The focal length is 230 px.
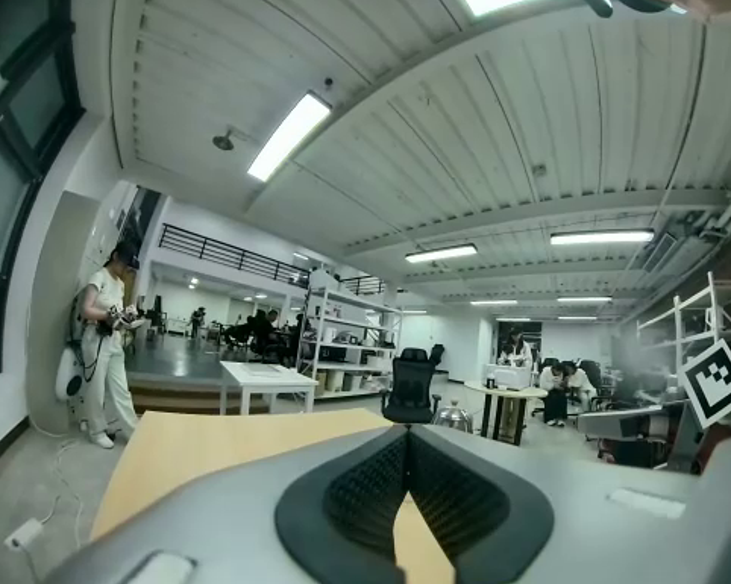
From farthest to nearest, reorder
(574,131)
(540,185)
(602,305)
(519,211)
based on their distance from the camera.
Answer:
1. (602,305)
2. (519,211)
3. (540,185)
4. (574,131)

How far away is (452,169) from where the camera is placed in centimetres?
201.2

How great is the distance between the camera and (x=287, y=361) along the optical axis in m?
4.27

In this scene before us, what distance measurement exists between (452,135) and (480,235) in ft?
5.75

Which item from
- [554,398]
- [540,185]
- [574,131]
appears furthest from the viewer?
[554,398]

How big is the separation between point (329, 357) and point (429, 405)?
2564mm

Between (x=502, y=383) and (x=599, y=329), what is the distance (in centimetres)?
394.4

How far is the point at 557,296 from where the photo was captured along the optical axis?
13.104ft

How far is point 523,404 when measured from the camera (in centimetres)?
190.0

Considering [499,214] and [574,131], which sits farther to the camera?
[499,214]

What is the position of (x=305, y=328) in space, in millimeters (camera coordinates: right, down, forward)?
(-1015, 599, 3814)

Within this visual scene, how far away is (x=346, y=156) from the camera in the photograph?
2.15 meters

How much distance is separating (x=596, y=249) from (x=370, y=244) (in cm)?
365.5

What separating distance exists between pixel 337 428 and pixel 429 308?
492.7cm

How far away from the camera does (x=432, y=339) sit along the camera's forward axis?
204.62 inches

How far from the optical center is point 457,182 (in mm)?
2169

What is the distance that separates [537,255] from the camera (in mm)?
3127

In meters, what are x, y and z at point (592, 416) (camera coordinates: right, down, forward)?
(0.229, 0.125, 0.143)

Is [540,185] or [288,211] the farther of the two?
[288,211]

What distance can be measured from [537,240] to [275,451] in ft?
12.18

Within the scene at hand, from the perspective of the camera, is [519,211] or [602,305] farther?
[602,305]

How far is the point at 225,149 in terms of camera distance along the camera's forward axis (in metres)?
1.67

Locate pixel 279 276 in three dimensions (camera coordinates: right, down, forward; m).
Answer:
(-2.160, -0.398, 5.739)
